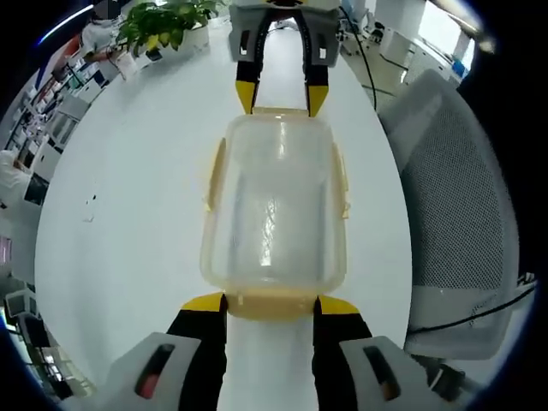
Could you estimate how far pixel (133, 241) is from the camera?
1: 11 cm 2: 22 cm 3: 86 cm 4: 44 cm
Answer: 2
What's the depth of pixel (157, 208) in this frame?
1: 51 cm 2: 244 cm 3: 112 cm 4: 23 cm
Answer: 4
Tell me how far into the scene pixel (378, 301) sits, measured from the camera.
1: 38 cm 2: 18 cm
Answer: 2
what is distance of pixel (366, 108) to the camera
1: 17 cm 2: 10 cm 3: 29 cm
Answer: 3
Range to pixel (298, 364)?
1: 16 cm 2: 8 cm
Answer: 1
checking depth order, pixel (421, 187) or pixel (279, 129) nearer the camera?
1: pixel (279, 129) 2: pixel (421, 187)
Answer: 1
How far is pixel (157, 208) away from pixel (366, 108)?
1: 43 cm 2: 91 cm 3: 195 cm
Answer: 1
